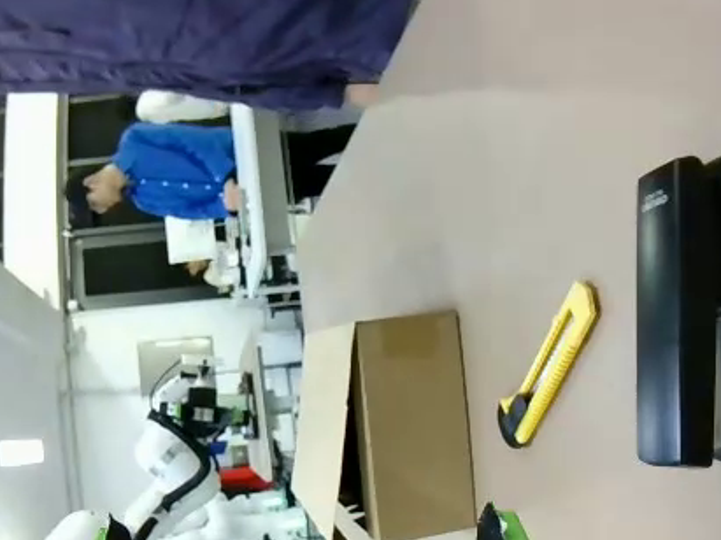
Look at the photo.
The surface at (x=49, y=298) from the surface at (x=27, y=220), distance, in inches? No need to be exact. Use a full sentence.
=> Measured in 3D, the distance from the surface at (x=49, y=298) to the surface at (x=27, y=220) is 36 in.
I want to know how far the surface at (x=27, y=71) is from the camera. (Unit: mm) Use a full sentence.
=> Seen from the camera, the surface at (x=27, y=71) lies at a depth of 593 mm.
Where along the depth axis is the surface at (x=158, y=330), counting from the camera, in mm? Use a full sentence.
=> In this image, the depth of the surface at (x=158, y=330) is roughly 6176 mm.
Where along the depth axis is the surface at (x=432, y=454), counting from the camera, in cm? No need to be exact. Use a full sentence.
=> From the viewpoint of this photo, the surface at (x=432, y=454) is 49 cm away.
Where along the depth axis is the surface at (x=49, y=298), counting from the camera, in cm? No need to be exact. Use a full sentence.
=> The surface at (x=49, y=298) appears at a camera distance of 559 cm.
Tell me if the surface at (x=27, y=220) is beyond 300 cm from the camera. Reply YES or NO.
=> YES
